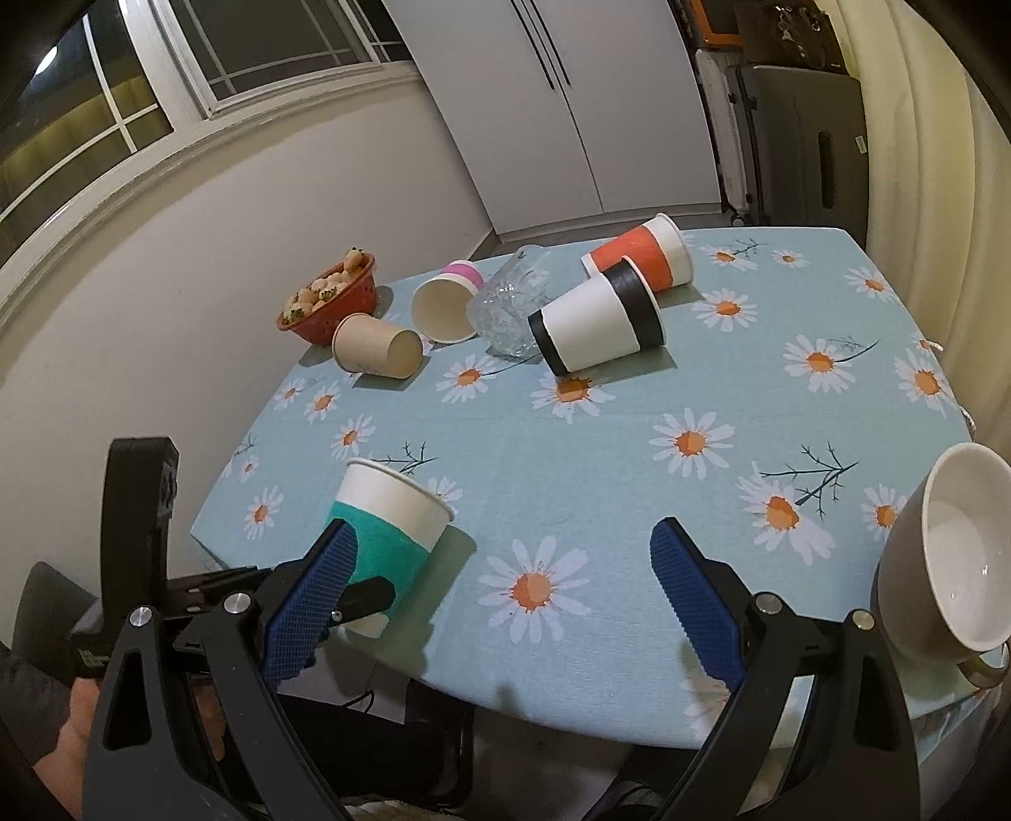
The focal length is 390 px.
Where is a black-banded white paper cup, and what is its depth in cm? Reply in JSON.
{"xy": [608, 317], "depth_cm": 26.1}
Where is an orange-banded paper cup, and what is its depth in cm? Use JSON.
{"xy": [658, 249], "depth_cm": 29.1}
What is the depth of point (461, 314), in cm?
38.6
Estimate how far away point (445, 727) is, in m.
0.447
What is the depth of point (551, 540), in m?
0.224
